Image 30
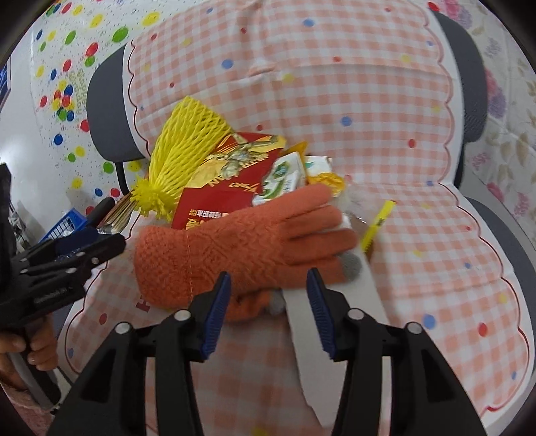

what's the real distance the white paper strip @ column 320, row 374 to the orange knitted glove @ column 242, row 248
~11.0 centimeters
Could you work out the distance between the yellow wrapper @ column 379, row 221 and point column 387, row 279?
~5.8 centimeters
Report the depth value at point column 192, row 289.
~15.3 centimeters
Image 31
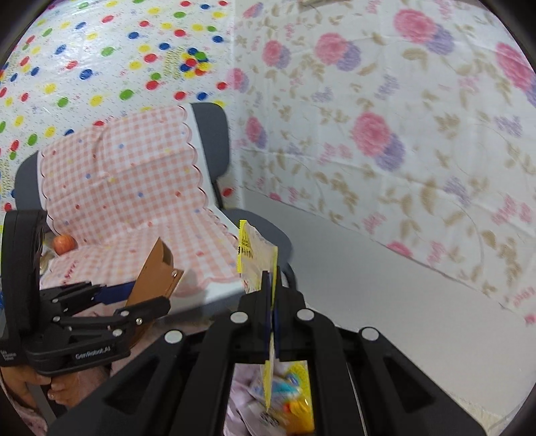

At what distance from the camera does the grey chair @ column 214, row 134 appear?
~58.6 centimeters
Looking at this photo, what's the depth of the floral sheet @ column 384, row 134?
~39.9 centimeters
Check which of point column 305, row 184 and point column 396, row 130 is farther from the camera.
Point column 305, row 184
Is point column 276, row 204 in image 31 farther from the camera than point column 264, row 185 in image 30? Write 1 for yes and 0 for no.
1
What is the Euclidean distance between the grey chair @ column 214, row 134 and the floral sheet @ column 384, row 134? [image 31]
~47.9 centimeters
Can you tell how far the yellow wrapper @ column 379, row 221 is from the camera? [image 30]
~18.7 centimeters
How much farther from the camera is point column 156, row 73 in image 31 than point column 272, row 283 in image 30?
42.0 centimeters
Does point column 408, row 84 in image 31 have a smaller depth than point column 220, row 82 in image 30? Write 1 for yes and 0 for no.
0
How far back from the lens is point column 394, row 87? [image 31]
~33.4 centimeters
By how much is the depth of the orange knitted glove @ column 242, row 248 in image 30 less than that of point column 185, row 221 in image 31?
40.3 centimeters
